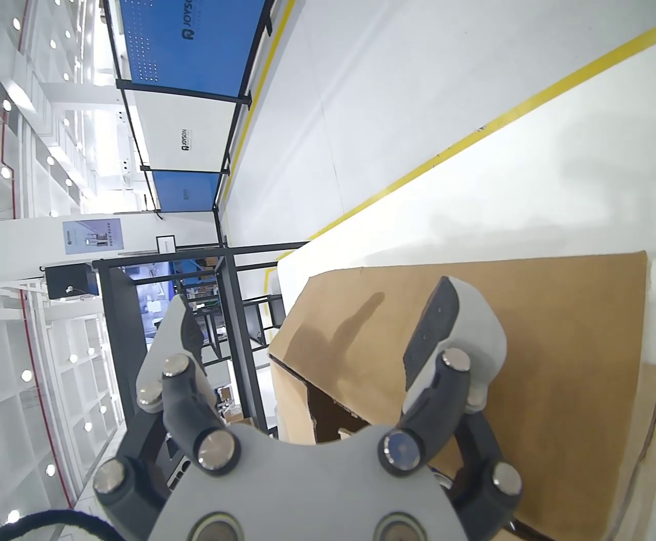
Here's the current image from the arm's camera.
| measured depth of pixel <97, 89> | 3.437 meters |
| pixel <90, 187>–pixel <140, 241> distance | 2.517 meters |
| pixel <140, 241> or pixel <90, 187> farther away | Pixel <90, 187> |
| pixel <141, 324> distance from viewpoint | 0.851 meters |
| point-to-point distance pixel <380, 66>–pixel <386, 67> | 0.046 meters |
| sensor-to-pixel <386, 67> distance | 1.050 meters |
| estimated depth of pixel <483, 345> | 0.074 meters |
